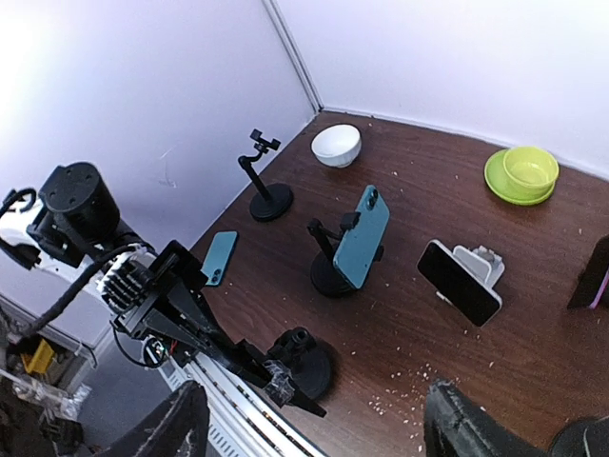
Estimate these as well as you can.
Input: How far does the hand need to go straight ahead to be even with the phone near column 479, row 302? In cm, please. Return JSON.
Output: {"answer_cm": 27.3}
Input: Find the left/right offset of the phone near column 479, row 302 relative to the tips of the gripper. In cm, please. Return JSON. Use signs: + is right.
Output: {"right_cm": 24.2}
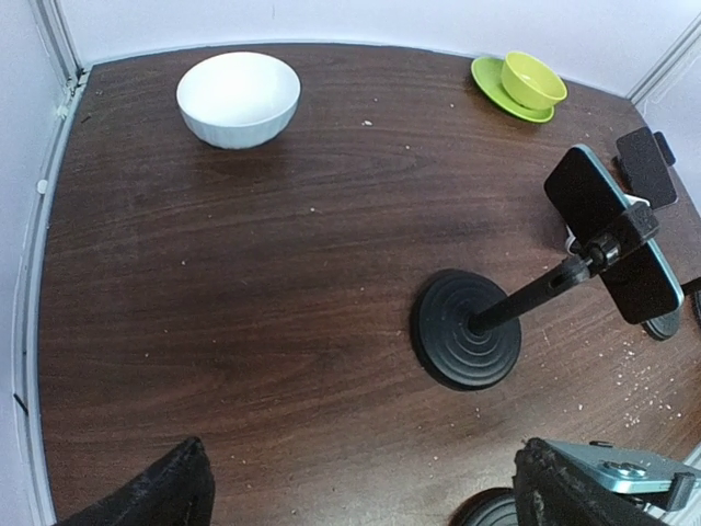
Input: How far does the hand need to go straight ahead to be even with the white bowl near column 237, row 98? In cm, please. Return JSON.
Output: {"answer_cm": 32.3}
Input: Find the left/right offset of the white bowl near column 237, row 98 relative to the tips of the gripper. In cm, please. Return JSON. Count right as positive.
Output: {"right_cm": -13.4}
